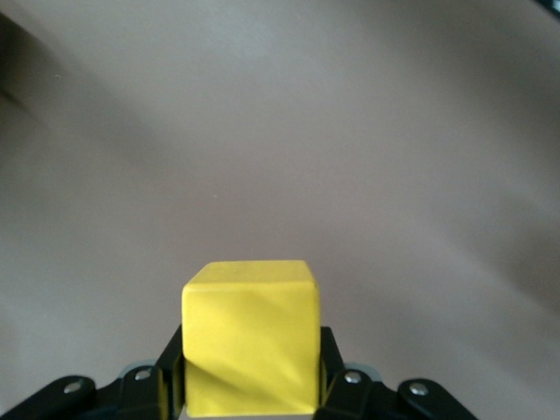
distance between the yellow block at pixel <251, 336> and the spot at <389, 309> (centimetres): 40.4
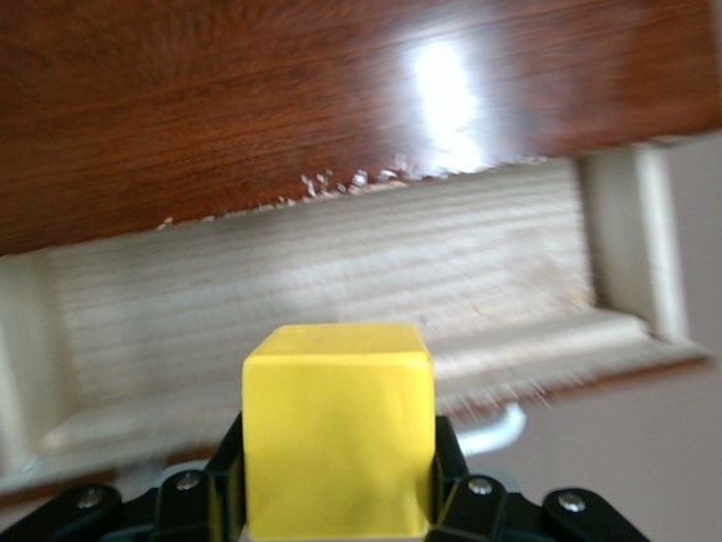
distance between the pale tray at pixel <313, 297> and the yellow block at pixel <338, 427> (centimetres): 14.9
